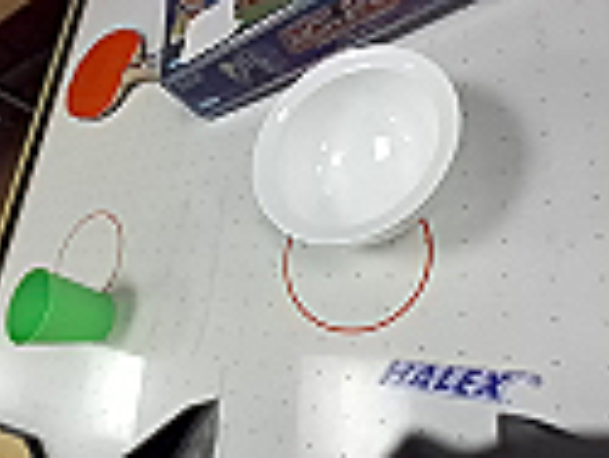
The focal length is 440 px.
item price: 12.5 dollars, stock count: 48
Report the depth value at the white bowl @ 358,143. [inches]
13.8 in.
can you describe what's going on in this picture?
a white bowl and a green cup are on a white table dotted with small holes and marked with red outlines. the cup is lying on its side, and a red paddle and a dark box are near the top. dark gripper parts show along the bottom edge.
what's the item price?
the item price is 12.5 dollars.
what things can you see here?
white bowl, green cup, red paddle, dark box
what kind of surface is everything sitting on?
a white air hockey style table with small holes
What's the distance to the green cup @ 60,309 from the camera position (inches)?
15.9 in.
